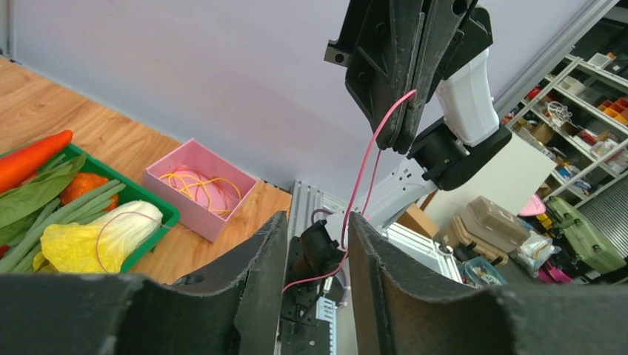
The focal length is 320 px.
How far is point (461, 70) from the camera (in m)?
0.356
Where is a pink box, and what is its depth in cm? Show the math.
Location: (192, 158)
Edges: (159, 160), (234, 212)
Apparent size = √((234 - 159)² + (212 - 160)²) = 91 px
True size ≈ 18.0 cm
Distance from the camera = focal length · true size / apparent size = 320 · 18.0 / 91 = 63.3 cm
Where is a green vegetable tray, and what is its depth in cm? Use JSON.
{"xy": [134, 192], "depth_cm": 53.4}
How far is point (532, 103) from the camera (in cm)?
456.8
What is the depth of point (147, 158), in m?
0.676
